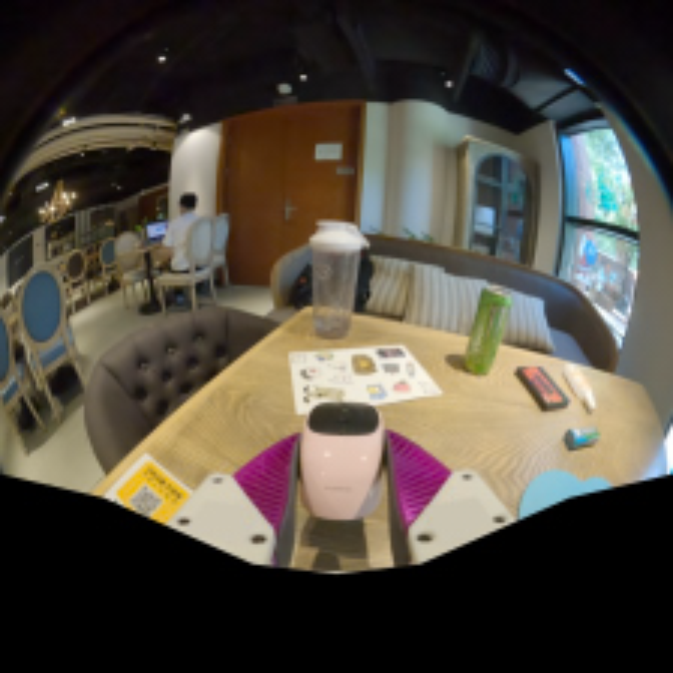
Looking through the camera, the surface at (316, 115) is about 237.2 centimeters away.
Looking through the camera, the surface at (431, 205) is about 245.3 centimeters away.
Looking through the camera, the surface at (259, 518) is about 7.2 centimeters away.
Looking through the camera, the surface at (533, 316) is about 102.6 centimeters away.
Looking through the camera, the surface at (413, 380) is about 40.2 centimeters away.
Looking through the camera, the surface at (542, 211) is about 172.9 centimeters away.
